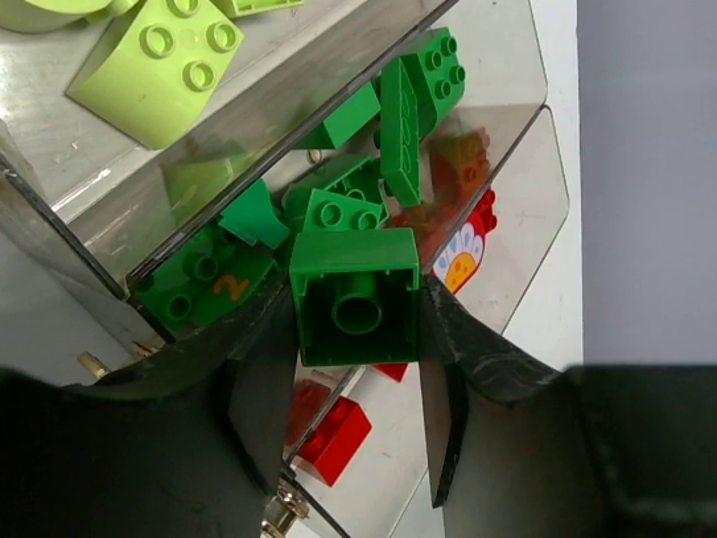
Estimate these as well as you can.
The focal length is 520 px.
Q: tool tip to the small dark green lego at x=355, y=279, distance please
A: 1.6 centimeters.
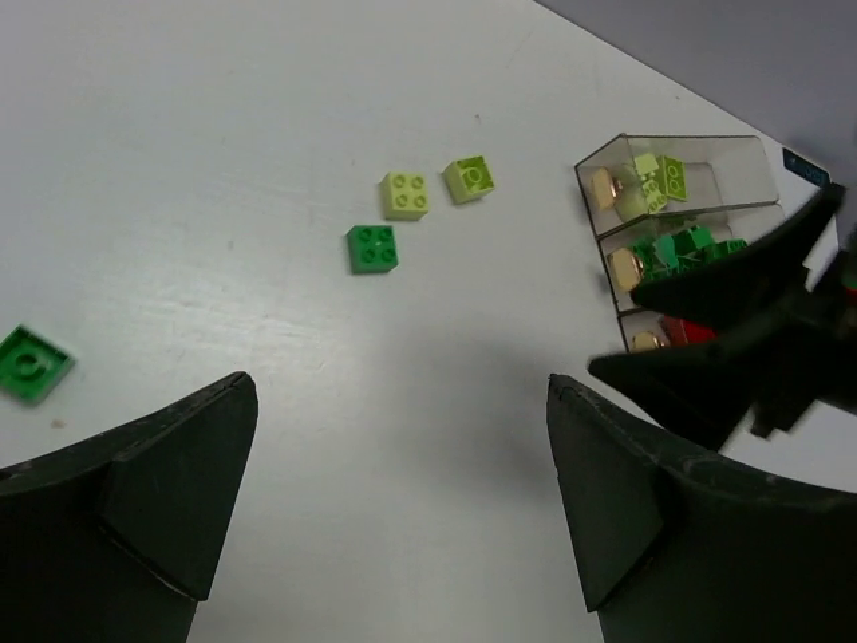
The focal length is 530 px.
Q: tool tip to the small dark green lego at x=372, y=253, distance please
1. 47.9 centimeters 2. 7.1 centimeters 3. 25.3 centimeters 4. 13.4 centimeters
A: 3. 25.3 centimeters
